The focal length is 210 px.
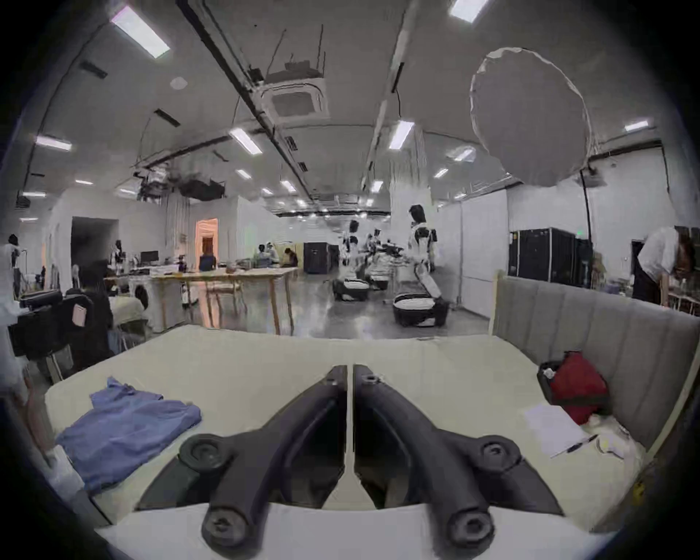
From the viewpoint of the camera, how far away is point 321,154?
6.942m

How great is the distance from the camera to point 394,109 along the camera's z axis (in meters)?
4.263

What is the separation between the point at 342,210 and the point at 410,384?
849.7 cm

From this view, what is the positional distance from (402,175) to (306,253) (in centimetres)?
471.4

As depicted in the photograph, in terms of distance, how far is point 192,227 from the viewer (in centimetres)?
620.8

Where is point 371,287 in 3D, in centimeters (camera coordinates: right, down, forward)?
(50.3, 15.7, 479.8)

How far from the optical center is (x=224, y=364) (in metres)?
0.728

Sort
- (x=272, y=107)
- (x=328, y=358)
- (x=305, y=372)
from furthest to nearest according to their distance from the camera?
(x=272, y=107) > (x=328, y=358) > (x=305, y=372)

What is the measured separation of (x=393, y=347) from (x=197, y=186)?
7212 mm

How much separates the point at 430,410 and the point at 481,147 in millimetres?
8264

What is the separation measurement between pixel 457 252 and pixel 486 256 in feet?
2.385

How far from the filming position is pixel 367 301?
390.7 centimetres

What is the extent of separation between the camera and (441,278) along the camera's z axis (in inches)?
143.21

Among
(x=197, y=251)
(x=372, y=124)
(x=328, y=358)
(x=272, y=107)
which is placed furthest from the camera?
(x=197, y=251)

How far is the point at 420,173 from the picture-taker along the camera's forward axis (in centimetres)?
541.4

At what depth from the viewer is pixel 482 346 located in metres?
0.863

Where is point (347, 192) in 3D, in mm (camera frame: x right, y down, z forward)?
(-107, -3798, 8408)

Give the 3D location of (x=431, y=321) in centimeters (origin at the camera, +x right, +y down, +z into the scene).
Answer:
(98.8, 49.8, 235.8)

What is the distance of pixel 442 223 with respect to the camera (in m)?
3.534

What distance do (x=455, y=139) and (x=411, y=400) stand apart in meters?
7.748

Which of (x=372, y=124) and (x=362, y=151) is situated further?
(x=362, y=151)

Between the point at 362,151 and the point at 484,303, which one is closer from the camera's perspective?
the point at 484,303

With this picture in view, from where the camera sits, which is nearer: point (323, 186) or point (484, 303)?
point (484, 303)
